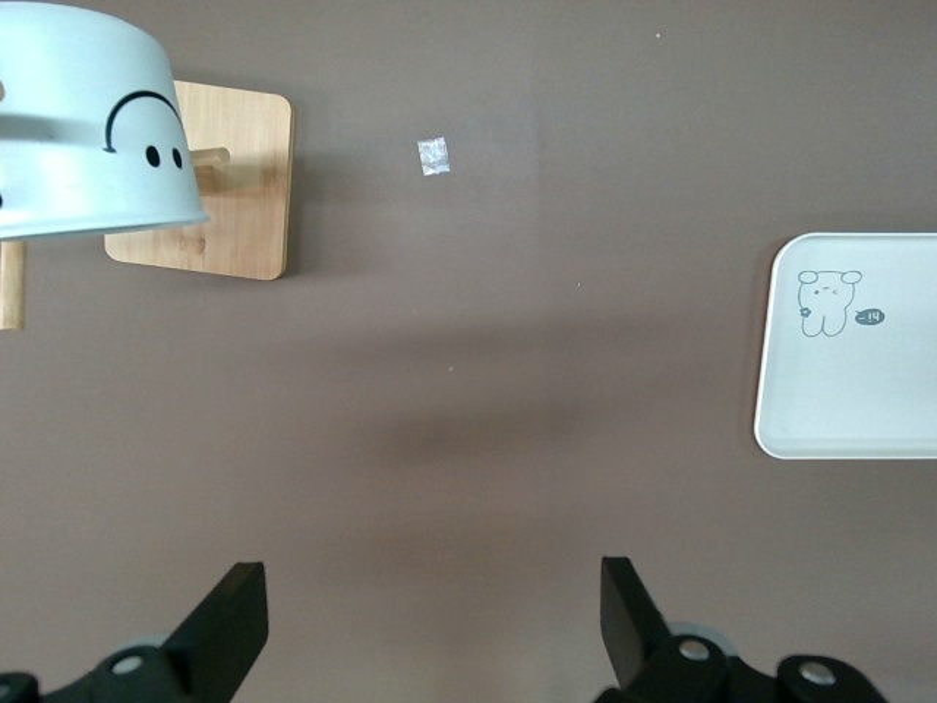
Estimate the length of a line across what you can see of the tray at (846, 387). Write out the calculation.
Real size ≈ 22.2 cm
Edge pixels: (846, 233), (846, 457)
Size in pixels = 457 − 233 = 224 px
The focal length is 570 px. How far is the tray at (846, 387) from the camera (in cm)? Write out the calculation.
Depth = focal length × real size / size in pixels = 570 × 22.2 / 224 = 56.5 cm
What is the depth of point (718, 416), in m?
0.559
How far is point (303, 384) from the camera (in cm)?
55.1
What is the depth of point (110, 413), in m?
0.558
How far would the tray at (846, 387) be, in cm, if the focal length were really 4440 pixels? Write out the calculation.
Depth = focal length × real size / size in pixels = 4440 × 22.2 / 224 = 440.0 cm
